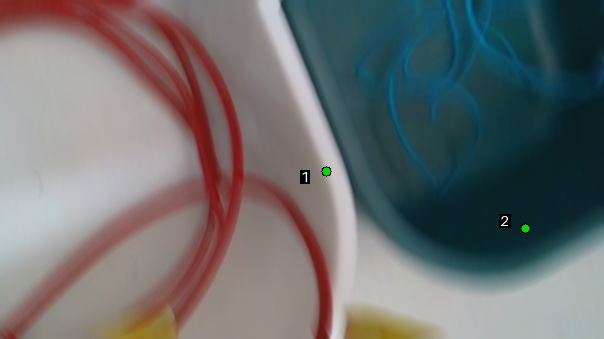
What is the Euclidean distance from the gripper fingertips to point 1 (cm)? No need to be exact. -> 4
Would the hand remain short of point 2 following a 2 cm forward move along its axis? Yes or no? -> yes
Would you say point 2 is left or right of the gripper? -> right
